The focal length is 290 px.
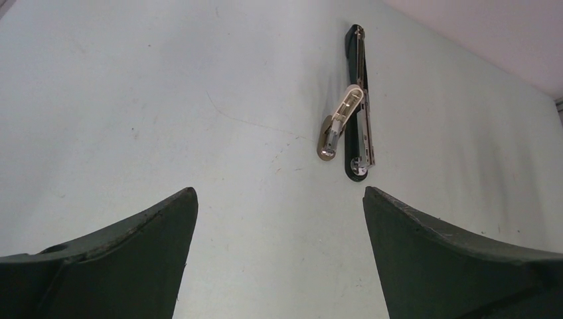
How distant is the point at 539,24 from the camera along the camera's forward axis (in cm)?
60.0

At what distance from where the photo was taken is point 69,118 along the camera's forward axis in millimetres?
305

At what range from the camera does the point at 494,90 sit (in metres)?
0.67

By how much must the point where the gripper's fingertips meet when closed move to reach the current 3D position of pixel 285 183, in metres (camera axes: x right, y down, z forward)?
(0.005, 0.013, 0.228)

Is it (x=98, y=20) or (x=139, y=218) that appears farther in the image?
(x=98, y=20)

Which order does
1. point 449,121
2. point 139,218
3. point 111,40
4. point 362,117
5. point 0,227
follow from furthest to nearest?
1. point 449,121
2. point 362,117
3. point 111,40
4. point 0,227
5. point 139,218

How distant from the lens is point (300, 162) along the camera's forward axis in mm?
398

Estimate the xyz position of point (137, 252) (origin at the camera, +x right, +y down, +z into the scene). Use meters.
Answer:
(-0.046, 0.029, 0.089)

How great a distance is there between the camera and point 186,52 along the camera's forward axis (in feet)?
1.27

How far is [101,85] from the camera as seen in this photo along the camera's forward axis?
32.9 cm

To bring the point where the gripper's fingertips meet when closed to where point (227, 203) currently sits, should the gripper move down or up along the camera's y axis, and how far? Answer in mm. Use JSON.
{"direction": "down", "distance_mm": 34}

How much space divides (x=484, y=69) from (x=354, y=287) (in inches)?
24.97

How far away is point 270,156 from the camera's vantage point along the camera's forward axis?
1.253 ft

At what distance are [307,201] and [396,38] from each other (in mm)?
418

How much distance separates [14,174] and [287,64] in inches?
14.11

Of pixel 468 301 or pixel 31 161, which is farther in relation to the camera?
pixel 31 161

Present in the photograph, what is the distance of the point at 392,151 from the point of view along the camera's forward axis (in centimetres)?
47.3

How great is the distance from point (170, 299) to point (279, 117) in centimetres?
31.9

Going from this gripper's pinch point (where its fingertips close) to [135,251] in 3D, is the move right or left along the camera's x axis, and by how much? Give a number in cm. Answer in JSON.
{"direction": "left", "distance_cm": 4.4}

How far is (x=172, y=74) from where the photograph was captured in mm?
369

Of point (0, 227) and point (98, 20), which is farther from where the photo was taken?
point (98, 20)

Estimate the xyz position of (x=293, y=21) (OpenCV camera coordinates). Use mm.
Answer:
(17, -238, 487)

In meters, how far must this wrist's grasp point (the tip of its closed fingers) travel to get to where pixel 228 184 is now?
0.21

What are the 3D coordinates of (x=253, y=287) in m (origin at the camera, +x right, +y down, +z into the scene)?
(-0.033, 0.142, 0.319)

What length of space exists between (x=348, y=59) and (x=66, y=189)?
0.44 metres

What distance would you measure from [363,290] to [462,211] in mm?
250

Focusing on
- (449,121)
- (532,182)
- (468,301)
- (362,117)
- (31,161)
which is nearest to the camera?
(468,301)
